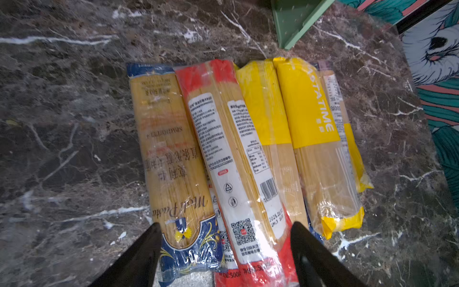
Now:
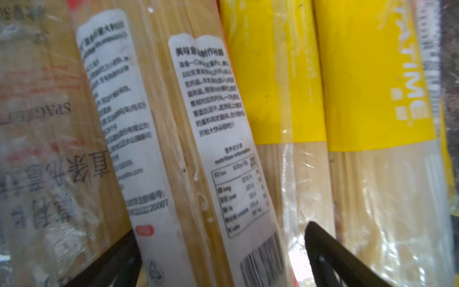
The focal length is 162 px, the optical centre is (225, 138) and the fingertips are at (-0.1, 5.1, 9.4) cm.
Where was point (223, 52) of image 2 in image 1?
[245, 105]
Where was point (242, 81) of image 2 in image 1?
[250, 116]
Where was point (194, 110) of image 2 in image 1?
[238, 127]
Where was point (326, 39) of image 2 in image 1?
[286, 98]
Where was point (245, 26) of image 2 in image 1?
[249, 92]
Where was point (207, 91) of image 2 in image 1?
[242, 120]
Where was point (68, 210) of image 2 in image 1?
[184, 172]
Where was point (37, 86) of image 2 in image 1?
[168, 120]
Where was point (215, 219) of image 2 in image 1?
[249, 166]
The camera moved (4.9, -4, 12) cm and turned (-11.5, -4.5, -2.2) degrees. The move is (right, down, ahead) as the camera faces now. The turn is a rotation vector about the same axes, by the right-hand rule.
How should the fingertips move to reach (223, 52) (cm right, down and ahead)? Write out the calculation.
In image 1: (245, 105)
Lens distortion: small
Without the rotation = (245, 105) rotated by (11.5, 4.5, 2.2) degrees = (262, 70)
Shift in x = 262 - 223 = 39 px
Pixels from centre = 262 - 225 = 37 px
Depth = (focal length * move right - pixels from centre * move ahead) / shift = (162 * 4.9 - 37 * 12) / 39 = (793.8 - 444) / 39 = 349.8 / 39 = 9.0 cm
Right of the camera ~ -0.1 cm
Down from the camera ~ -4.5 cm
Offset = (right, down, depth) - fingertips = (-0.1, -4.5, 9.0) - (-0.1, 5.1, 9.4) = (0.0, -9.6, -0.4) cm
Would closing now pinch that exact spot? no
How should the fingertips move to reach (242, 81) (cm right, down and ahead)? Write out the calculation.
In image 1: (250, 116)
Lens distortion: small
Without the rotation = (250, 116) rotated by (11.5, 4.5, 2.2) degrees = (266, 82)
Shift in x = 266 - 242 = 24 px
Pixels from centre = 266 - 225 = 41 px
Depth = (focal length * move right - pixels from centre * move ahead) / shift = (162 * 4.9 - 41 * 12) / 24 = (793.8 - 492) / 24 = 301.8 / 24 = 12.6 cm
Right of the camera ~ 1.3 cm
Down from the camera ~ -4.2 cm
Offset = (right, down, depth) - fingertips = (1.3, -4.2, 12.6) - (-0.1, 5.1, 9.4) = (1.4, -9.3, 3.2) cm
Would closing now pinch that exact spot? no
